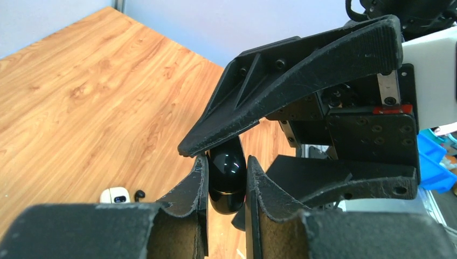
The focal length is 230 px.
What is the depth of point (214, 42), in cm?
78.9
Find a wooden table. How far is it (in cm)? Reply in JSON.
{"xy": [81, 81], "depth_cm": 51.7}
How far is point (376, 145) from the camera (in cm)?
15.0
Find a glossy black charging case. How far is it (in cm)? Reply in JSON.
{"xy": [226, 181], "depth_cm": 12.5}
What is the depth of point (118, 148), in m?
0.462
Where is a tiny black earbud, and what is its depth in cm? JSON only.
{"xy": [139, 193], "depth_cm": 41.9}
